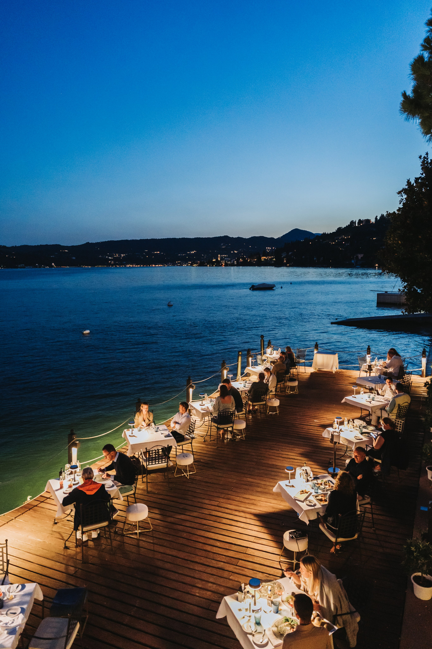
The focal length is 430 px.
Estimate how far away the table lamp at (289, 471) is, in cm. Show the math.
Edges: (293, 467), (288, 484)
Real span ≈ 28.5 cm
Span in pixels = √((293 - 288)² + (484 - 467)²) = 18 px
Depth = focal length × real span / span in pixels = 430 × 28.5 / 18 = 680.8 cm
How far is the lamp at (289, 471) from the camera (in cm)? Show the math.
Edges: (293, 467), (288, 484)
Real span ≈ 28.6 cm
Span in pixels = √((293 - 288)² + (484 - 467)²) = 18 px
Depth = focal length × real span / span in pixels = 430 × 28.6 / 18 = 683.2 cm
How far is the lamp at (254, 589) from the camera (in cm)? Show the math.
Edges: (249, 579), (256, 604)
Real span ≈ 25.1 cm
Span in pixels = √((256 - 249)² + (604 - 579)²) = 26 px
Depth = focal length × real span / span in pixels = 430 × 25.1 / 26 = 415.1 cm
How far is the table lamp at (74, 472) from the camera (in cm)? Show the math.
Edges: (73, 464), (76, 485)
Real span ≈ 31.4 cm
Span in pixels = √((76 - 73)² + (485 - 464)²) = 21 px
Depth = focal length × real span / span in pixels = 430 × 31.4 / 21 = 643.0 cm
